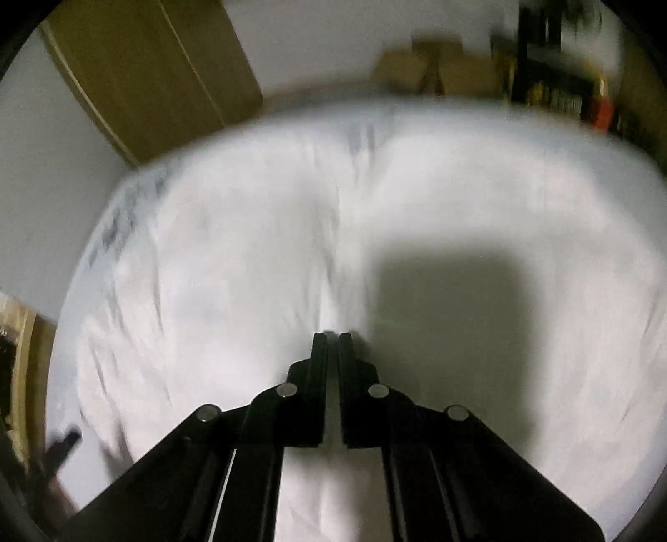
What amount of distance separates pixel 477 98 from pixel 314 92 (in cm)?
101.2

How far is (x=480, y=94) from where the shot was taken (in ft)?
2.494

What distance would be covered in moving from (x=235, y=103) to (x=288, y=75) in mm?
503

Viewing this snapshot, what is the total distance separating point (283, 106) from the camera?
1357mm

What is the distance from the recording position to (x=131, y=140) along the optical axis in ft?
1.671

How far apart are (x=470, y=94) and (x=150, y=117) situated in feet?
3.939

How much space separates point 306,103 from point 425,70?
79.2 centimetres

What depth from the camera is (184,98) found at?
0.673 meters

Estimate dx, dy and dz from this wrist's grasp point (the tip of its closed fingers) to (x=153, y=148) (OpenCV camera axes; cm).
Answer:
(-56.8, -43.6, 47.0)

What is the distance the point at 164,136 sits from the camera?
633mm

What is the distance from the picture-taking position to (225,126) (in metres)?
0.943

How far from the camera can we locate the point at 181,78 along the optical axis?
0.627 meters

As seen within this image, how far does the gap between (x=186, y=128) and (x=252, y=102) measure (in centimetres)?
57.4

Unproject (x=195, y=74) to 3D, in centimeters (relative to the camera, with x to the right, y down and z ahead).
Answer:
(-54.8, -80.9, 69.0)

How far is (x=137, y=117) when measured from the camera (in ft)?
1.656

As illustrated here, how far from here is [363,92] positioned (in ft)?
4.052

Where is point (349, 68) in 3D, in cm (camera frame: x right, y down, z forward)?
(10.8, -120.6, 114.3)

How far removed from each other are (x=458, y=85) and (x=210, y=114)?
1.024 meters

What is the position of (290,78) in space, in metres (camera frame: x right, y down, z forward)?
(-0.253, -1.216, 1.237)
